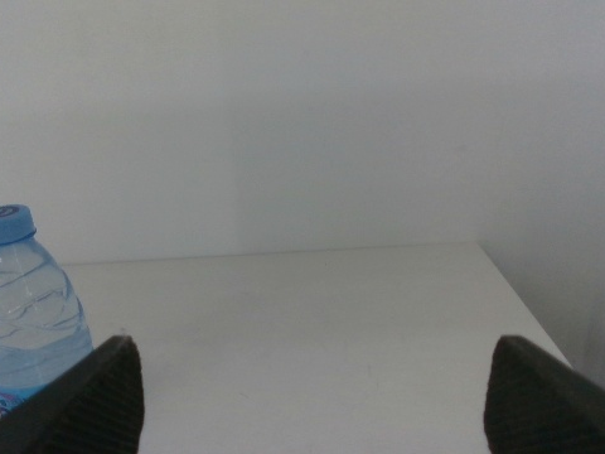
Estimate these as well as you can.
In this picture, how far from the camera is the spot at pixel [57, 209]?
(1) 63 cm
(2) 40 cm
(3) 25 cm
1
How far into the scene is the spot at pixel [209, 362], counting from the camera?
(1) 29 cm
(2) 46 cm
2
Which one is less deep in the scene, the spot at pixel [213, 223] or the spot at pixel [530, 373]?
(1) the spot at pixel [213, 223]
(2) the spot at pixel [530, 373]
2
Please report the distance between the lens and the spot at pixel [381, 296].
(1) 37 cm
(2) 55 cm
2
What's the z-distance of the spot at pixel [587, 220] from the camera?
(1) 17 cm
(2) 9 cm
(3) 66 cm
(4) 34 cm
3
